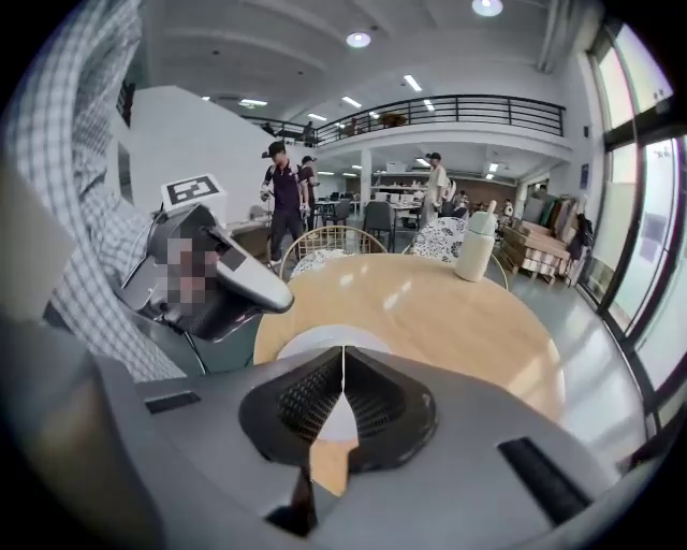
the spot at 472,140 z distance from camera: 95.6 inches
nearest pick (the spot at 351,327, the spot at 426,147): the spot at 351,327
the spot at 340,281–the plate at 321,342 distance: 6.9 inches
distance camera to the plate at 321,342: 8.7 inches
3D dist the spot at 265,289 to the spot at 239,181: 142.4 inches
